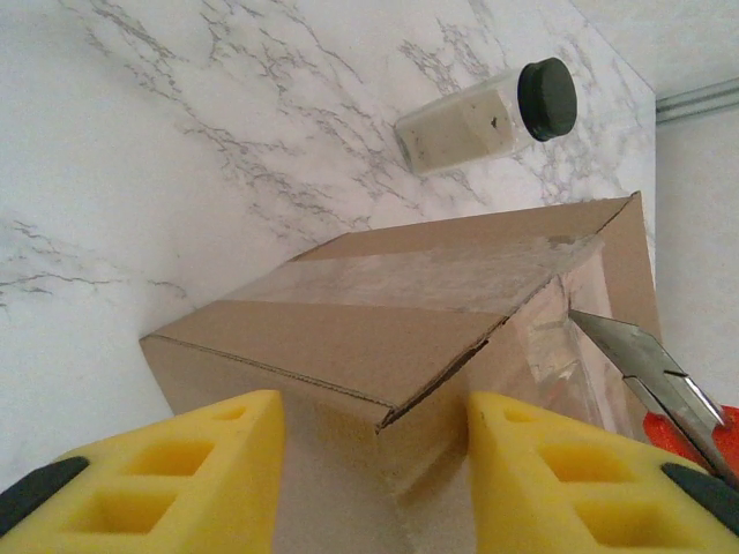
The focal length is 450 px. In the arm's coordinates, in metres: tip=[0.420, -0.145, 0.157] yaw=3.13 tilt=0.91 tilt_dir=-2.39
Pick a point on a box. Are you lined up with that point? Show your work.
Box: pixel (378, 328)
Where the gripper would land if lowered straight down: (372, 415)
Error right in the picture ~ 0.020 m
Error up in the picture ~ 0.017 m
Picture right, in the arm's axes = (cos(yaw), sin(yaw)) = (cos(3.13), sin(3.13)) = (-1.000, 0.012)
Picture up, in the arm's axes = (-sin(yaw), cos(yaw)) = (-0.012, -1.000)
Move = error right * picture right + error up * picture up = 0.020 * (-1.000, 0.012) + 0.017 * (-0.012, -1.000) = (-0.020, -0.017) m
Goal = tip + move = (0.420, -0.145) + (-0.020, -0.017) = (0.400, -0.162) m
Length of the move = sqrt((-0.020)**2 + (-0.017)**2) = 0.026 m
Lined up (within 0.02 m)? 0.026 >= 0.02, so no
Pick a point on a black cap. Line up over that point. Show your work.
Black cap: pixel (547, 98)
Where the gripper would land if lowered straight down: (372, 415)
Error right in the picture ~ 0.159 m
Error up in the picture ~ 0.133 m
Picture right, in the arm's axes = (cos(yaw), sin(yaw)) = (cos(3.13), sin(3.13)) = (-1.000, 0.012)
Picture up, in the arm's axes = (-sin(yaw), cos(yaw)) = (-0.012, -1.000)
Move = error right * picture right + error up * picture up = 0.159 * (-1.000, 0.012) + 0.133 * (-0.012, -1.000) = (-0.161, -0.131) m
Goal = tip + move = (0.420, -0.145) + (-0.161, -0.131) = (0.259, -0.276) m
Length of the move = sqrt((-0.161)**2 + (-0.131)**2) = 0.208 m
Already lined up (within 0.02 m)? 0.208 >= 0.02, so no
